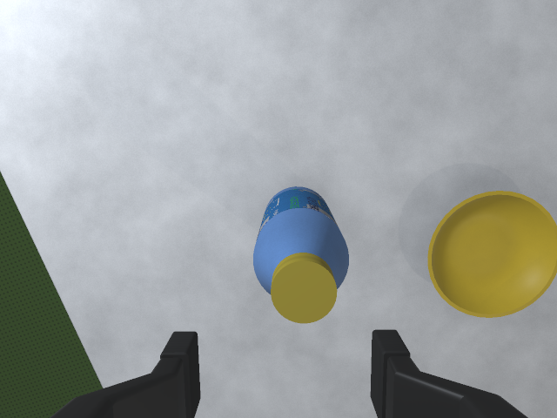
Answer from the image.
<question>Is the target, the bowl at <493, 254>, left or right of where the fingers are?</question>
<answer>right</answer>
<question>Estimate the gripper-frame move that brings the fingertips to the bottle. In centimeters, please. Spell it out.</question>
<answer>one centimetre to the right / three centimetres up / six centimetres forward</answer>
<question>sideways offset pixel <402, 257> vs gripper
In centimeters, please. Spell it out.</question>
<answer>ten centimetres to the right</answer>
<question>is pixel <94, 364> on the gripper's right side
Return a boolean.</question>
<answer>false</answer>
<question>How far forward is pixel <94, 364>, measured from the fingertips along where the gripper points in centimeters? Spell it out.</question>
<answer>twenty-one centimetres</answer>
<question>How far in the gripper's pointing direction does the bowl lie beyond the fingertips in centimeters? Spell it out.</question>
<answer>twenty centimetres</answer>
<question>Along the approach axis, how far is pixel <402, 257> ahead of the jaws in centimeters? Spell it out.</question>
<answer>twenty centimetres</answer>
